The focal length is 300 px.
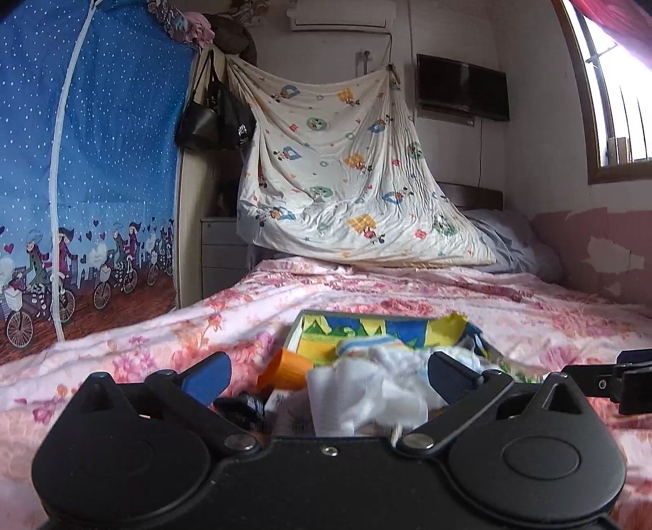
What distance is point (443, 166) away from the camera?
2.007m

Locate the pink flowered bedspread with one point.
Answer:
(448, 294)

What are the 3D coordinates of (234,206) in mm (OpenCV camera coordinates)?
(-608, -453, 1813)

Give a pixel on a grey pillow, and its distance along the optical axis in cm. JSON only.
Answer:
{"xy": [509, 241], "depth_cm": 138.5}

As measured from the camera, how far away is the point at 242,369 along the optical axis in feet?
1.417

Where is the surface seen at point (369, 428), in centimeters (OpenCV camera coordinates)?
(3.4, 13.2, 24.0)

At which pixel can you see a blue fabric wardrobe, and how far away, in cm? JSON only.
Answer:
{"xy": [90, 163], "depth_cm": 69.7}

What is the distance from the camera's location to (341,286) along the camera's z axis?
1.109m

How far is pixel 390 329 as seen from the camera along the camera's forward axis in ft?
2.201

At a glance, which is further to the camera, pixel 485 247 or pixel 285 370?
pixel 485 247

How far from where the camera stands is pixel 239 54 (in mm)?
1683

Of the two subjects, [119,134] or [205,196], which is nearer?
[119,134]

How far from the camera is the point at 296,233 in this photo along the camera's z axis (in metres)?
1.347

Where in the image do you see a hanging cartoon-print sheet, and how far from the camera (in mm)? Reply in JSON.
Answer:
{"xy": [346, 184], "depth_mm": 1674}

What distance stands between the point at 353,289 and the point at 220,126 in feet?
3.854

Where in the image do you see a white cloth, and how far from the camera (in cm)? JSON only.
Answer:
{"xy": [367, 387], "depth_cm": 25.6}

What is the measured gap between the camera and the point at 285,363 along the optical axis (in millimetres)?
350

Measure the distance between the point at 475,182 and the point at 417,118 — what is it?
653mm

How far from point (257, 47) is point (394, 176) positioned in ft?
5.418

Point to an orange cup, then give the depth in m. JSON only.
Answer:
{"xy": [285, 369], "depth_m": 0.349}

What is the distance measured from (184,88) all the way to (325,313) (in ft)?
4.578

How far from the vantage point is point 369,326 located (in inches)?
26.54

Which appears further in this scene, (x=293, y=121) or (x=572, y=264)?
(x=293, y=121)
